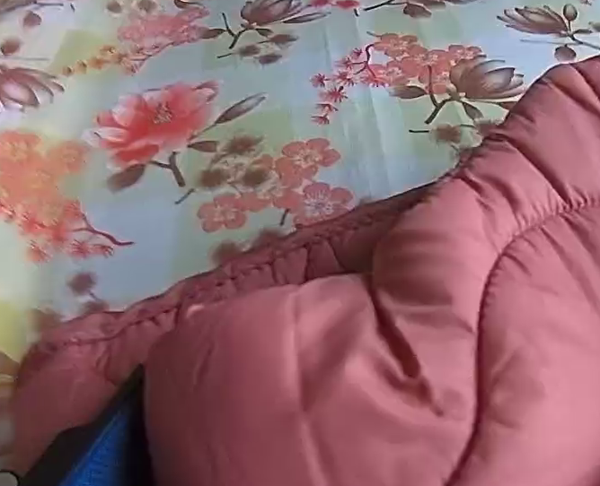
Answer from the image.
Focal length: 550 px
### What's the 3D distance the surface at 235,208 to the surface at 47,72? Report lengths in m. Format: JSON
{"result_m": 0.189}

### What's the distance from my viewpoint to the surface at 47,72? Report lengths in m. Format: JSON
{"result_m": 0.336}

### Not the pixel distance, the real one: how far is the surface at 295,221 from the surface at 485,462? Report lengths in m. Format: JSON
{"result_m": 0.170}

### Would you say the surface at 198,181 sits under 0.5 meters away from the camera? Format: JSON
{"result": true}

### distance camera the surface at 485,462
Report lengths in m. Format: JSON
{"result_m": 0.088}

### Distance from camera to the surface at 105,155: does it exceed 0.6 meters? Format: JSON
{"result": false}

### Camera distance of the surface at 295,221? Report lengths in m. Format: JSON
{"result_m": 0.248}

### Depth reading at the surface at 396,169? Report lengths in m. Format: JSON
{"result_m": 0.259}

